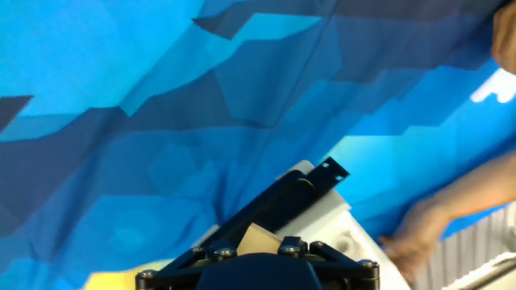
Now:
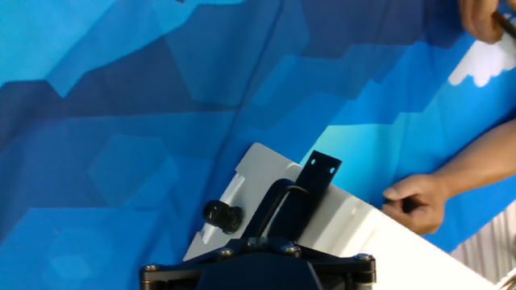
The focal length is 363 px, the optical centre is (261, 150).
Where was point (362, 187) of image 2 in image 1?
[373, 187]
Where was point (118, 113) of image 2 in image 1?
[171, 128]
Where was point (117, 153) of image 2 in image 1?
[168, 157]
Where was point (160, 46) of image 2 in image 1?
[208, 77]
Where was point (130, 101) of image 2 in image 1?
[181, 119]
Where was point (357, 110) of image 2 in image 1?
[376, 125]
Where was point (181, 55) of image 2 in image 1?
[224, 84]
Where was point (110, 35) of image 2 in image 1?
[169, 71]
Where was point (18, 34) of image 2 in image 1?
[100, 71]
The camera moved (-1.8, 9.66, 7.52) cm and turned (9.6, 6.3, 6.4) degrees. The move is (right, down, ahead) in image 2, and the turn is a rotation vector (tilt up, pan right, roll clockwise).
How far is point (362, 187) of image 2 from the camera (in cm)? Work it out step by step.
Match in image 1: (373, 187)
Lens distortion: small
With the camera's turn undone = (373, 187) rotated by (-9.6, -6.3, -6.4) degrees = (340, 237)
Disparity in y = 237 - 187 = 50 px
Pixels from centre = 237 - 150 = 87 px
Depth = (focal length · move down - pixels from centre · move ahead) / disparity = (363 · 9.66 - 87 · 7.52) / 50 = (3506.58 - 654.24) / 50 = 2852.34 / 50 = 57.0 cm
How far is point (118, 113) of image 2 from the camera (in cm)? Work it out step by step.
Match in image 1: (171, 128)
Lens distortion: small
With the camera's turn undone = (171, 128) rotated by (-9.6, -6.3, -6.4) degrees = (128, 202)
Disparity in y = 202 - 113 = 89 px
Pixels from centre = 202 - 150 = 52 px
Depth = (focal length · move down - pixels from centre · move ahead) / disparity = (363 · 9.66 - 52 · 7.52) / 89 = (3506.58 - 391.04) / 89 = 3115.54 / 89 = 35.0 cm
